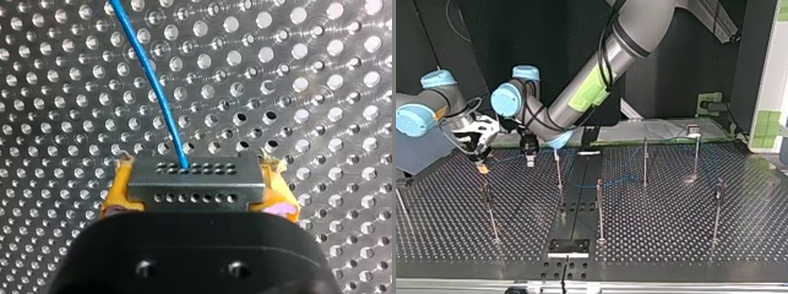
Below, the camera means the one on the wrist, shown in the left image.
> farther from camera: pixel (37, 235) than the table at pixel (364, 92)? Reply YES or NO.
YES
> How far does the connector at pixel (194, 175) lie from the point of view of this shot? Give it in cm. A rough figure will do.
Around 12cm
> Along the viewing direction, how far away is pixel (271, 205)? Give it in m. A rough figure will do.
Around 0.12m
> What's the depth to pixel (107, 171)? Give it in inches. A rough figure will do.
Around 12in
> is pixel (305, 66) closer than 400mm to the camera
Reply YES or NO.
YES
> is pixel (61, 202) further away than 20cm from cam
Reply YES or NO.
YES
